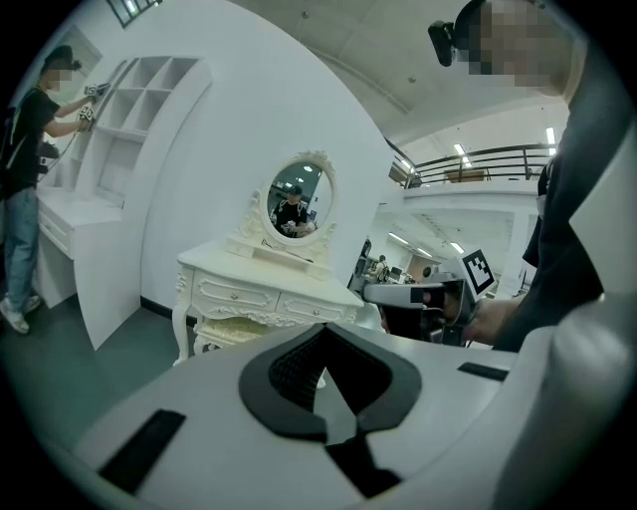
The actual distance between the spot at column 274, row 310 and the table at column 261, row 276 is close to 0.177 metres.
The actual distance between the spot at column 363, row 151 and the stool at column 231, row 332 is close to 1.596 metres.
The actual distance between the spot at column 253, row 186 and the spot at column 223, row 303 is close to 0.803 metres.
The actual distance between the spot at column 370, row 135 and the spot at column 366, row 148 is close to 0.156 metres.
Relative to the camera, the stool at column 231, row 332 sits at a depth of 0.647 metres.
